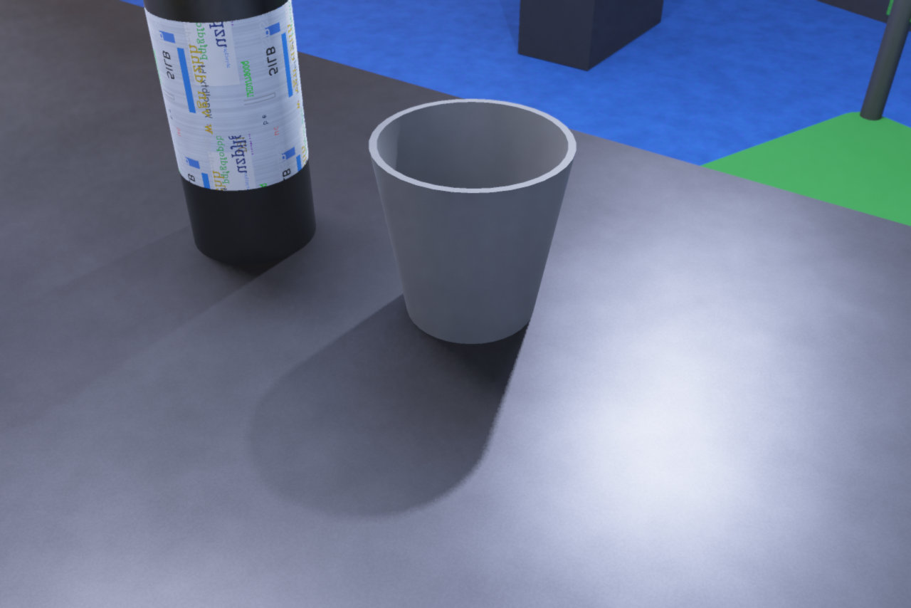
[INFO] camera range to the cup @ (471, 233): 12.6 inches
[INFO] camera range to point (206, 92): 14.2 inches
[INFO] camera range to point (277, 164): 15.3 inches
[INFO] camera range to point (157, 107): 21.8 inches
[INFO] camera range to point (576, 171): 19.1 inches
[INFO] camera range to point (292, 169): 15.6 inches
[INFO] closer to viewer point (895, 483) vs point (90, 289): point (895, 483)
